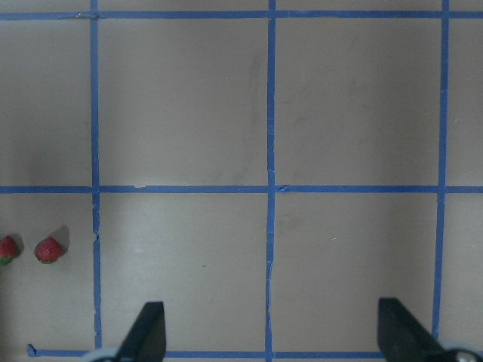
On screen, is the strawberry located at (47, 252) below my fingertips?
no
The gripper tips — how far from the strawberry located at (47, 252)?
41.0 cm
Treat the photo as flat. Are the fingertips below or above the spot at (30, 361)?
above
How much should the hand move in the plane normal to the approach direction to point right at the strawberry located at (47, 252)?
left 27.4 cm and down 6.7 cm
